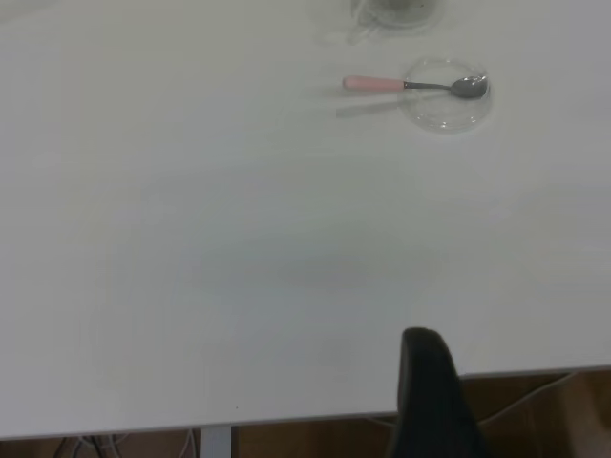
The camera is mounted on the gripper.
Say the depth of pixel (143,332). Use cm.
47.6 cm
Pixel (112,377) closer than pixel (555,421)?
Yes
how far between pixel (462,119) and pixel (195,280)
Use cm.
29.0 cm
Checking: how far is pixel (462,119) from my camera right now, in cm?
55.8 cm
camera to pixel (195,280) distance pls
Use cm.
49.4 cm
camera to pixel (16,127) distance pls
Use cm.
56.7 cm
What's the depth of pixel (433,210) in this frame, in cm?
51.8 cm
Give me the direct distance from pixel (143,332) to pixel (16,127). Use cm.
25.2 cm
